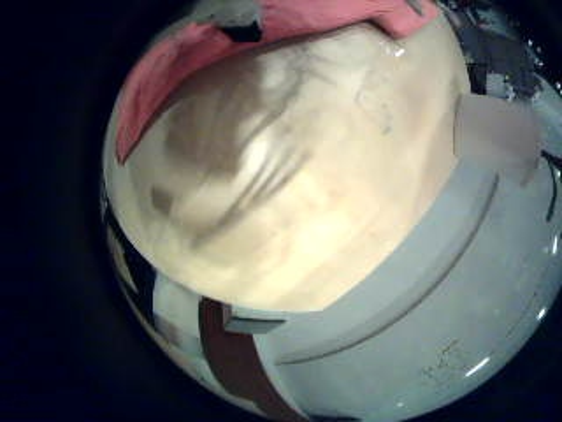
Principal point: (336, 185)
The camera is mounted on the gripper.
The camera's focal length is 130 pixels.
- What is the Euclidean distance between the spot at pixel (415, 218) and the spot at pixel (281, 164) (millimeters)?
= 295
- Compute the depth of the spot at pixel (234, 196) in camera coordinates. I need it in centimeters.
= 9.2
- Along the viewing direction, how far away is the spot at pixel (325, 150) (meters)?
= 0.114
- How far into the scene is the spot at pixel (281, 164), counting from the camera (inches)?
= 4.0
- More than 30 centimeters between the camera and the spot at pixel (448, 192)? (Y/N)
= Y.
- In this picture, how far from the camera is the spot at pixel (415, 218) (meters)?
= 0.270
